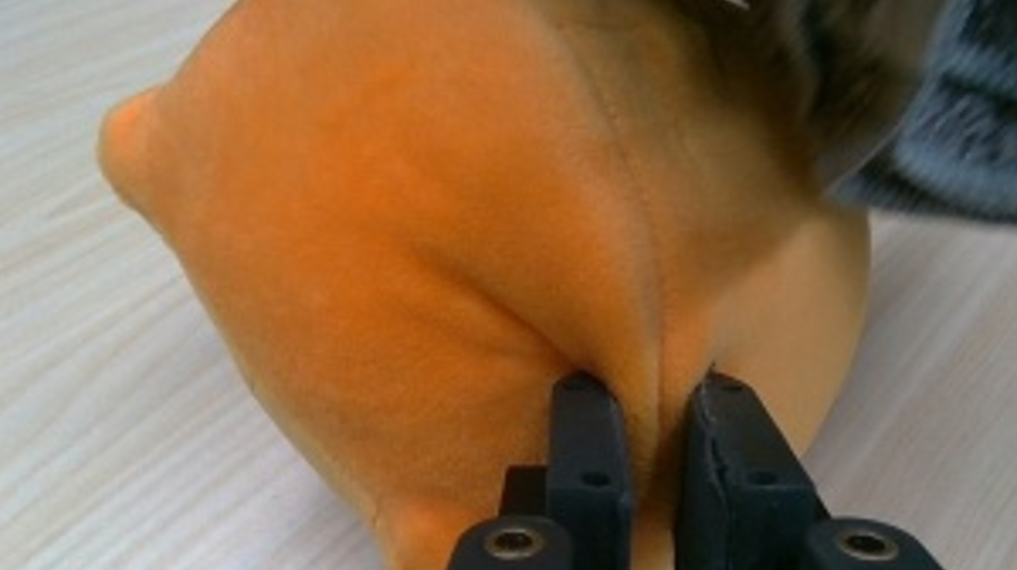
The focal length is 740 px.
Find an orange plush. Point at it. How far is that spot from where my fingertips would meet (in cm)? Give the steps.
Where the fingertips would meet: at (646, 443), depth ≈ 11.4 cm
Orange plush: at (469, 184), depth ≈ 11.5 cm
Ahead = object depth − fingertip depth = 11.5 − 11.4 = 0.1 cm
Right of the fingertips ≈ -2.7 cm
Down from the fingertips ≈ -4.0 cm
Straight-line distance = √(ahead² + right² + down²) = √(0.1² + (-2.7)² + (-4.0)²) = 4.8 cm
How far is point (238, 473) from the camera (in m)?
0.184
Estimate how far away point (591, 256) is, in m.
0.110
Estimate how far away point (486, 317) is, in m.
0.108
